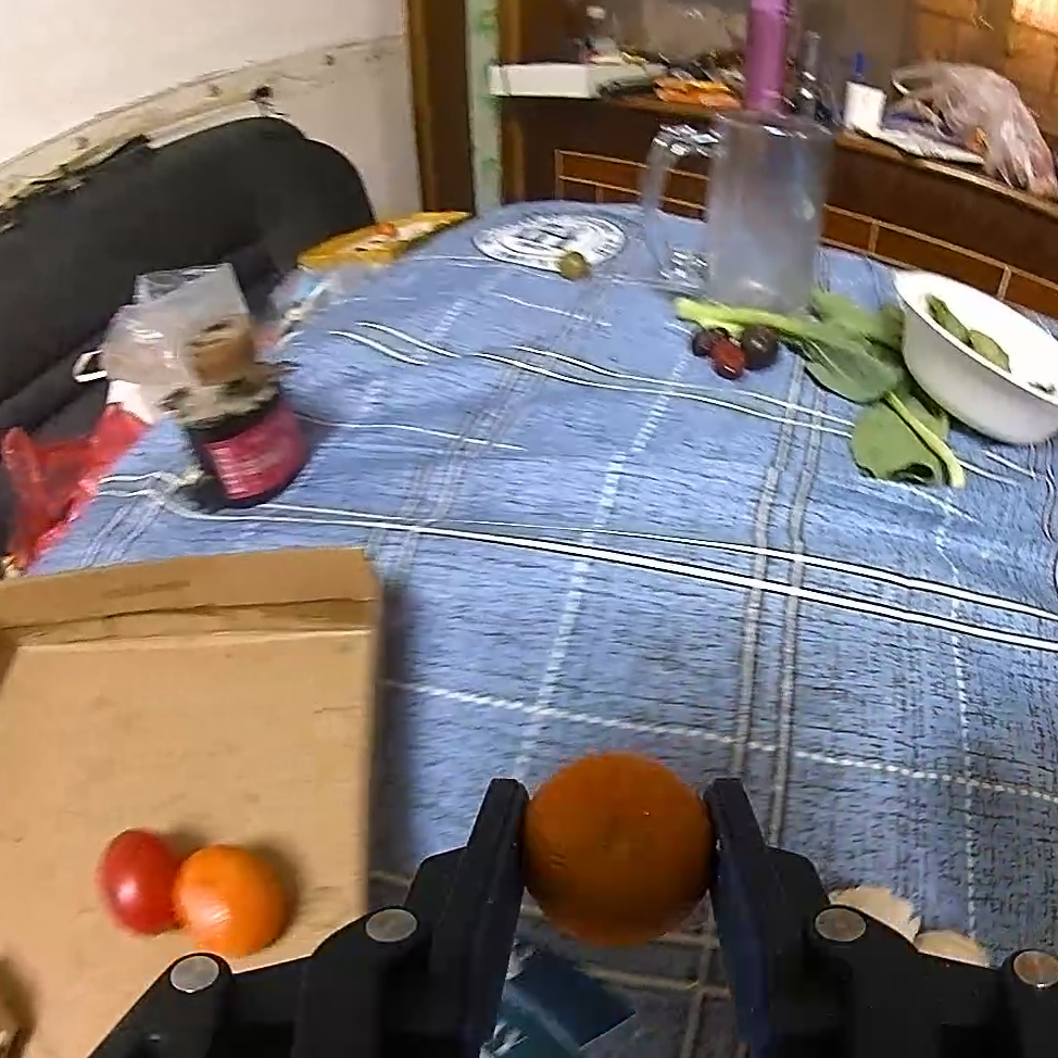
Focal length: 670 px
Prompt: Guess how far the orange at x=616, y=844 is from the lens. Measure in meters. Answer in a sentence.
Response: In this image, the depth of the orange at x=616, y=844 is roughly 0.10m.

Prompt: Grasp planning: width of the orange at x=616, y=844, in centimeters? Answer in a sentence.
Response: The orange at x=616, y=844 measures 3cm across.

